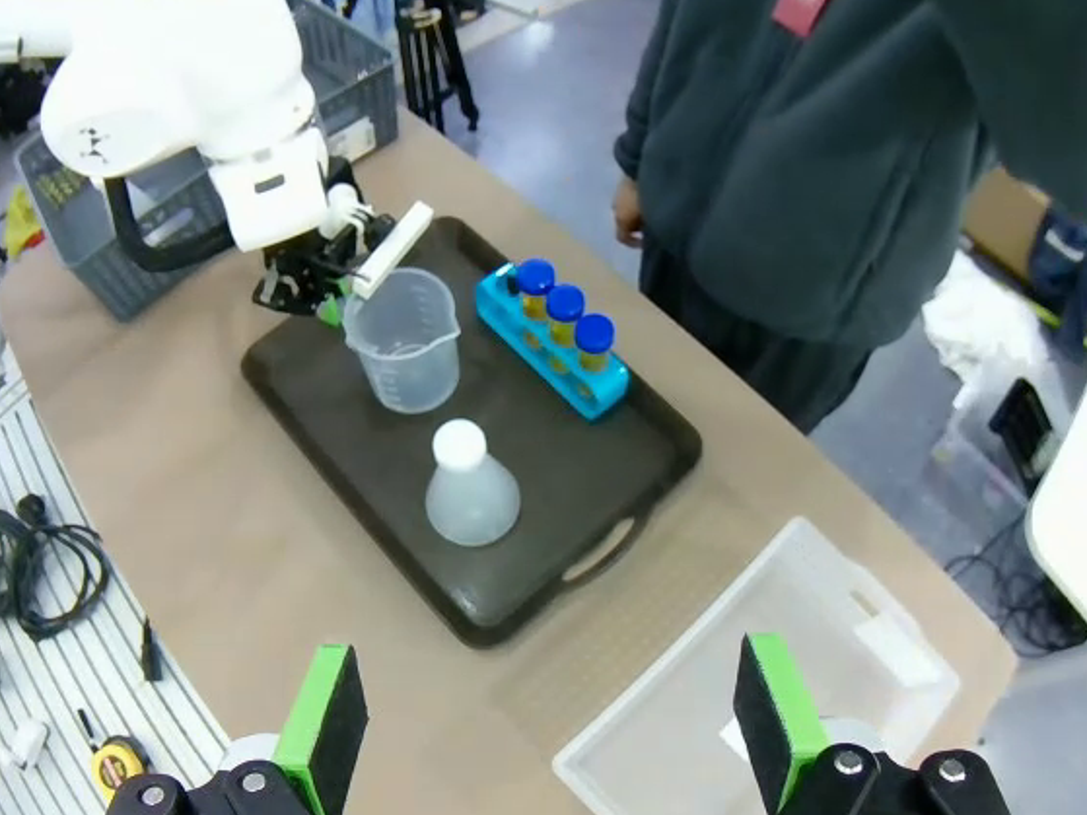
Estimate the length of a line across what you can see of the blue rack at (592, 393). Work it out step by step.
Actual span ≈ 17.3 cm
Opposite edges: (485, 279), (616, 401)
Apparent span = √((616 − 485)² + (401 − 279)²) = 179 px
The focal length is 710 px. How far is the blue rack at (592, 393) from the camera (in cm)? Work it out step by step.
Distance = focal length × actual span ÷ apparent span = 710 × 17.3 ÷ 179 = 68.6 cm
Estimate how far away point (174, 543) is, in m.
0.62
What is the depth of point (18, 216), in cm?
157.7
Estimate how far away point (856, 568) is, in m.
0.54
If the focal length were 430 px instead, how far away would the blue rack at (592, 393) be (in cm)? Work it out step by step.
Distance = focal length × actual span ÷ apparent span = 430 × 17.3 ÷ 179 = 41.6 cm
